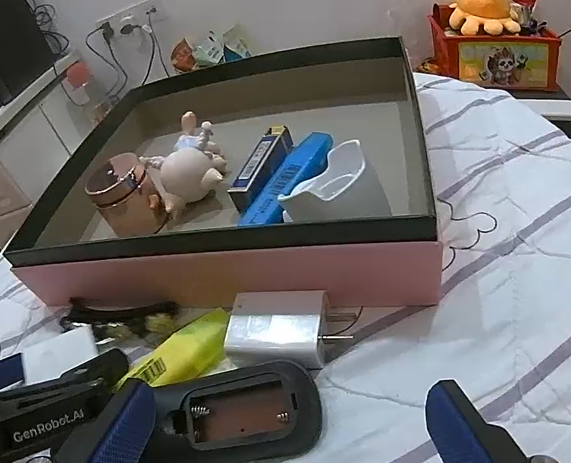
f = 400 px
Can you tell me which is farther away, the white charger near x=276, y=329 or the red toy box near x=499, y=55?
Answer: The red toy box
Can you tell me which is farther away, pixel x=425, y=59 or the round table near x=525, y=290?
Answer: Pixel x=425, y=59
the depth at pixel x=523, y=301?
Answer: 17.8 cm
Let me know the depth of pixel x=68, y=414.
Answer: 14.4 cm
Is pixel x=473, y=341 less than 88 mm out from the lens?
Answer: Nope
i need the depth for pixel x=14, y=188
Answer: 94.1 cm
